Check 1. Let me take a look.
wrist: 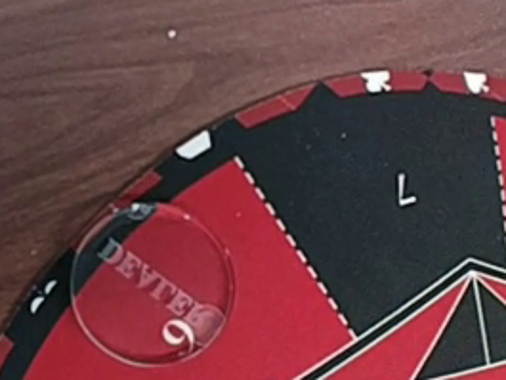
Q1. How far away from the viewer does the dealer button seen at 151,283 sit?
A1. 23.2 cm

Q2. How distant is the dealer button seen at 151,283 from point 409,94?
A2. 15.2 cm

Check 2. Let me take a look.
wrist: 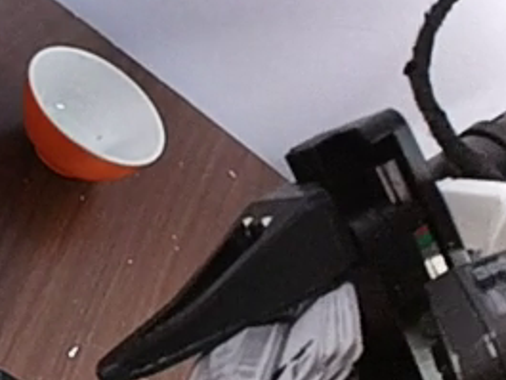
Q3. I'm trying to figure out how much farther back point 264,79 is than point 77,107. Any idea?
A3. 22.1 cm

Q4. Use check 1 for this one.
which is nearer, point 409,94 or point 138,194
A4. Point 138,194

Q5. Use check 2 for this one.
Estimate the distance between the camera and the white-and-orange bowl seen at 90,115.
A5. 49.4 cm

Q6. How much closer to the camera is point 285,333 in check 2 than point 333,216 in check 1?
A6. 11.7 cm

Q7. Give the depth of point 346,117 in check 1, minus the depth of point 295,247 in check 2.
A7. 12.5 cm

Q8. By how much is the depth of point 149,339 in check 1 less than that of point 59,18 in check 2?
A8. 38.2 cm

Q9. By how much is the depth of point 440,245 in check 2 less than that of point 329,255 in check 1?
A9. 9.9 cm

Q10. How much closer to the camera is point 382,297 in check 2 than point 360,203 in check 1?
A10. 11.4 cm

